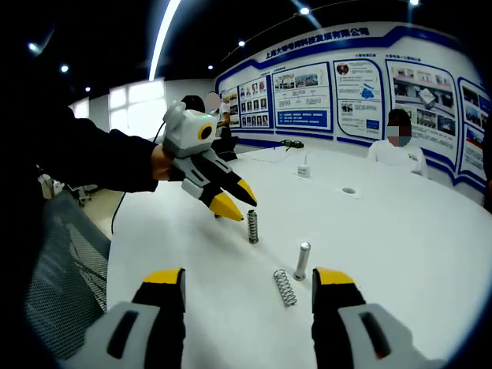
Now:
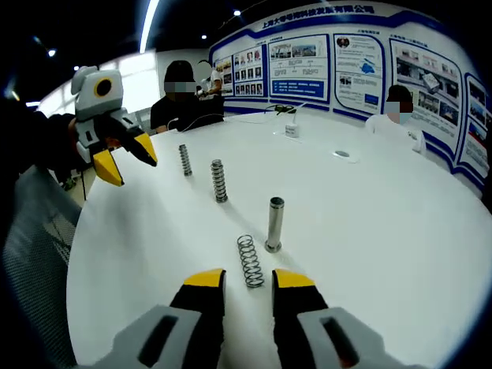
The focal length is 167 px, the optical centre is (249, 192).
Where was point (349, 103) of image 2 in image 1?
[352, 130]
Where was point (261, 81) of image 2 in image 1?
[266, 113]
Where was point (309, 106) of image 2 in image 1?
[314, 136]
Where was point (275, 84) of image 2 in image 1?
[280, 115]
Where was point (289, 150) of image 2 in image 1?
[303, 191]
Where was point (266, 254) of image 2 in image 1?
[295, 282]
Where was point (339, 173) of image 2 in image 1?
[346, 210]
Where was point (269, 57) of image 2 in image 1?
[273, 88]
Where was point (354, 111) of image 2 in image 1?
[357, 138]
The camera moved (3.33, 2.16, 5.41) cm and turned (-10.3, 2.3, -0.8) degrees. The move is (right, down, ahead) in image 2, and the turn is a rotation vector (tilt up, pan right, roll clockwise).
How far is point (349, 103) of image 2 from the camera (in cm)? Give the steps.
Match in image 1: (352, 130)
Lens distortion: too large to triangulate
Depth by eye ~ 158.0 cm
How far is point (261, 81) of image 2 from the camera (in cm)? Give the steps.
Match in image 1: (266, 113)
Lens distortion: too large to triangulate
Depth by eye ~ 261.4 cm
